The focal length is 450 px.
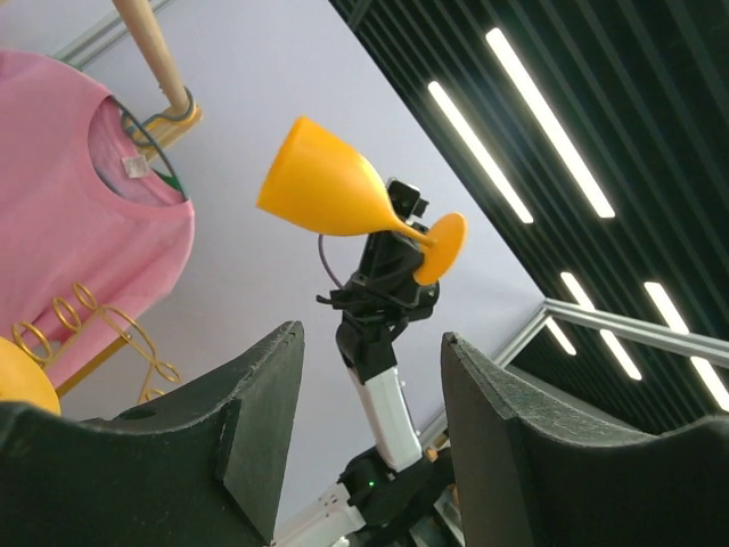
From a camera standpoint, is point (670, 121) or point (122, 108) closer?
point (122, 108)

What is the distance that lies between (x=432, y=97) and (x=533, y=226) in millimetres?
1181

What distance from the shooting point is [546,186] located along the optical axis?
9.271 feet

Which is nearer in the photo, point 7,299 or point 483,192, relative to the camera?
point 7,299

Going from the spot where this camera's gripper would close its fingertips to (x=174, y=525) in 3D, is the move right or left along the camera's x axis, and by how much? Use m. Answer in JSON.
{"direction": "left", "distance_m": 0.027}

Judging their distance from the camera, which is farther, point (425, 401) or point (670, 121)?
point (670, 121)

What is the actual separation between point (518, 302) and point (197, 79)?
0.839 meters

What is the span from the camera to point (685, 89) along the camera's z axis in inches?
65.94

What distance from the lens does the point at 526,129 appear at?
2567 millimetres

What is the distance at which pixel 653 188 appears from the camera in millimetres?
2064

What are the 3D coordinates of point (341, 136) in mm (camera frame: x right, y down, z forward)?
(-61, -287, 902)

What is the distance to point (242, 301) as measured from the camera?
0.881 metres

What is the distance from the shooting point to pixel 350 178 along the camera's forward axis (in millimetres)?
338

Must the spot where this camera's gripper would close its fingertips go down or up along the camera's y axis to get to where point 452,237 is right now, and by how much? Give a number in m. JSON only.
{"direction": "up", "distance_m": 0.054}

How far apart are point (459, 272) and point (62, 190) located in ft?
2.484

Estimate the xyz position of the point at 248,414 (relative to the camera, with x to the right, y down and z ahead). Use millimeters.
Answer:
(-24, 26, 85)

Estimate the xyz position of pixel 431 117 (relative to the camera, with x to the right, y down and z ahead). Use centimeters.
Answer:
(44.4, -118.8, 330.5)

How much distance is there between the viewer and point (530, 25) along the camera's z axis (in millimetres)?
1964

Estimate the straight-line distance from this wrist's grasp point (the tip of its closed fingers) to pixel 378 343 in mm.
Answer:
441

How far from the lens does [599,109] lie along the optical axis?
2.087 meters

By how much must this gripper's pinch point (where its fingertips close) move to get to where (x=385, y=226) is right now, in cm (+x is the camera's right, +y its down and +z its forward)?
(1.3, -6.2, 22.8)

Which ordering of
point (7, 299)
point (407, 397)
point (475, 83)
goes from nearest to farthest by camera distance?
1. point (7, 299)
2. point (407, 397)
3. point (475, 83)

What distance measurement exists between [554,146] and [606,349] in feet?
6.782

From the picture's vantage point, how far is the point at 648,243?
2.465 meters

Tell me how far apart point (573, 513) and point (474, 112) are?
3.064 metres

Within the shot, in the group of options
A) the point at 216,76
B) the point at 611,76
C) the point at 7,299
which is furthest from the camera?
the point at 611,76

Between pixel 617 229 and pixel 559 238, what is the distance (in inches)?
22.35
